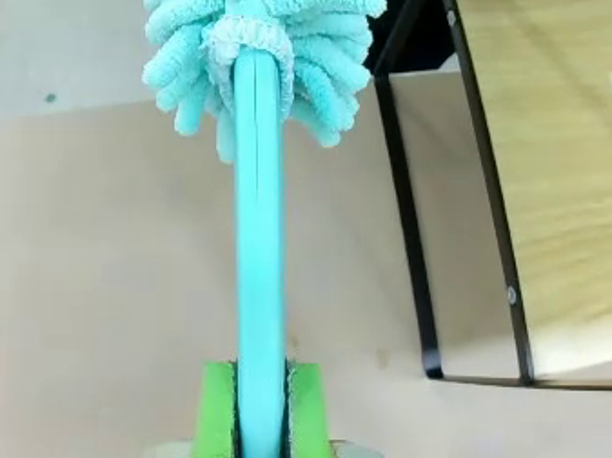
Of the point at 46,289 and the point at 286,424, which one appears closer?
the point at 286,424

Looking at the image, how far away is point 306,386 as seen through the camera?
0.133m

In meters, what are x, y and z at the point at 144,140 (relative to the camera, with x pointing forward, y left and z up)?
(0.426, 0.107, 0.058)

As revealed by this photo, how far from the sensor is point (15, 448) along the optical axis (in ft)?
1.241

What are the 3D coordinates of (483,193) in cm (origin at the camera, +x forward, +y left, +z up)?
(43.8, -12.1, 2.4)

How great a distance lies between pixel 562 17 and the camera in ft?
0.938

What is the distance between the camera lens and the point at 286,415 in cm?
12.8

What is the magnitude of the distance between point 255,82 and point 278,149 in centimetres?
1.5

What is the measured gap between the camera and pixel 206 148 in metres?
0.428

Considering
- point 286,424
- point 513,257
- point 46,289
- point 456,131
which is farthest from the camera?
point 456,131

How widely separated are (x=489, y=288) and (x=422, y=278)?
0.047m

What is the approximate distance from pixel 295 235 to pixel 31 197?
0.580 ft

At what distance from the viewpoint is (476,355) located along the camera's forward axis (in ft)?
1.363

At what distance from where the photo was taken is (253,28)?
129 mm

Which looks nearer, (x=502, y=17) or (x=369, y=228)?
(x=502, y=17)

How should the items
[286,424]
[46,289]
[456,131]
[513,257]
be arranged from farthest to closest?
[456,131], [46,289], [513,257], [286,424]

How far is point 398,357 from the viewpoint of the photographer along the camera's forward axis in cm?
41.1

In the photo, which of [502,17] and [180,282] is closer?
[502,17]

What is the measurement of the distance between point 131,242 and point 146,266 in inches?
0.72

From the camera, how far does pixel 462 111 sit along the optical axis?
1.473ft

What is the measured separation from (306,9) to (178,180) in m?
0.300

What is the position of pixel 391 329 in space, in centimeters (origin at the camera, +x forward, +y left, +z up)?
(41.4, -5.5, -6.4)

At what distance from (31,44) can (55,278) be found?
1.156 metres
